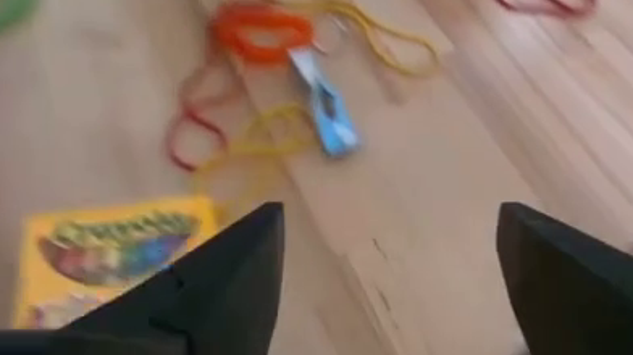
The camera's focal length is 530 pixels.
### The gripper tips — how far from the yellow printed packet seen at (115,249)? No need to be exact.
5 inches

